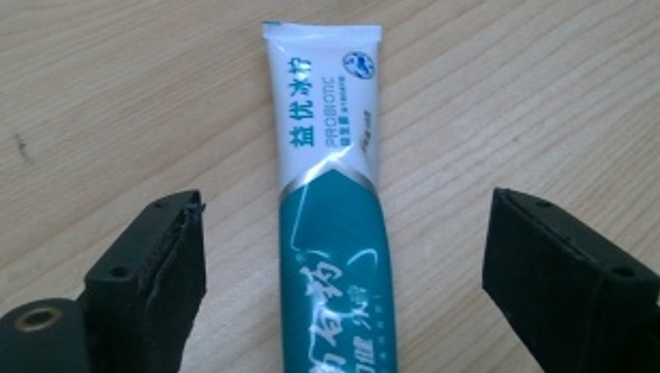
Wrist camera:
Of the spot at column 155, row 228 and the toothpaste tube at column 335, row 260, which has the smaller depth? the spot at column 155, row 228
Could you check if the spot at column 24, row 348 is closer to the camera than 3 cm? no
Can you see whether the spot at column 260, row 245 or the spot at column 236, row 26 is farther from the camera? the spot at column 236, row 26
